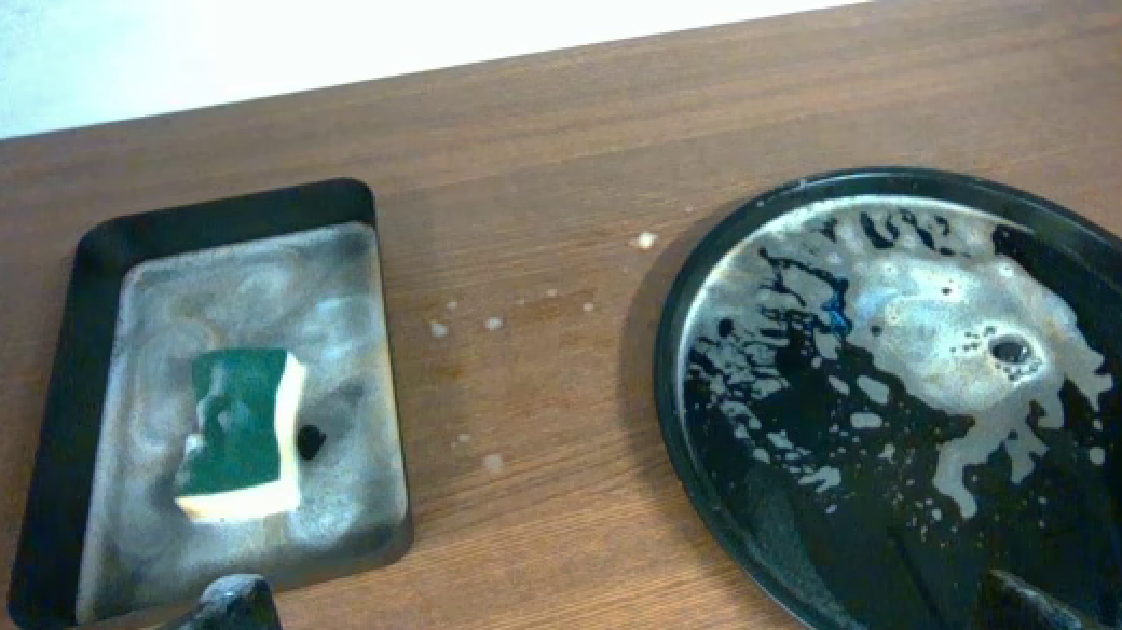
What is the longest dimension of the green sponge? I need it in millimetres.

95

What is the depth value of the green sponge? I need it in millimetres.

364

